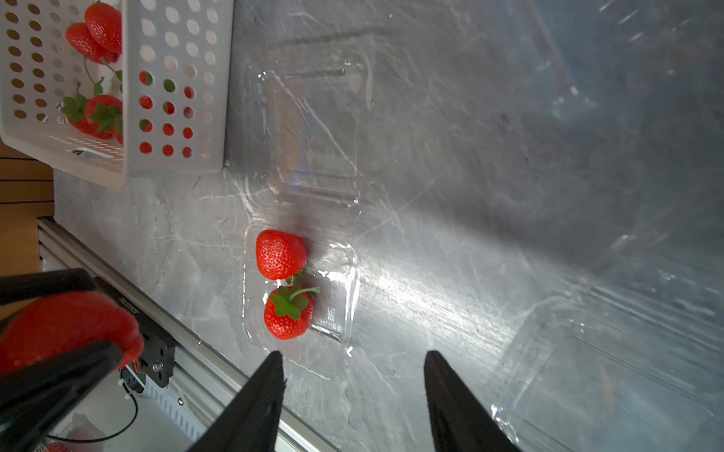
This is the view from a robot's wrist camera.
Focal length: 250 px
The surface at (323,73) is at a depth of 19.2 centimetres.
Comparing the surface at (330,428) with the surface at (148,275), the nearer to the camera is the surface at (330,428).
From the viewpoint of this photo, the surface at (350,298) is 20.5 centimetres away.
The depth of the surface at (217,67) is 21.5 centimetres.
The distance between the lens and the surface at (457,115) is 15.7 centimetres.
